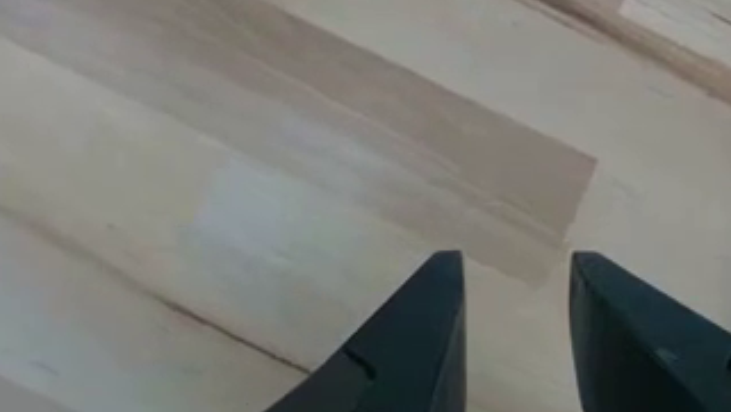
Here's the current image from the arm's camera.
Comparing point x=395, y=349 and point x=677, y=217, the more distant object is point x=677, y=217.
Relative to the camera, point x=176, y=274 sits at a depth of 233 mm.
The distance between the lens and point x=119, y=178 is 234 mm.
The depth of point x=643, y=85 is 220 mm.
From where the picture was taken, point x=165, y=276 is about 234 mm away.
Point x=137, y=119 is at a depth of 234 mm.
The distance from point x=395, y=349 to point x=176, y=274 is 169 mm.
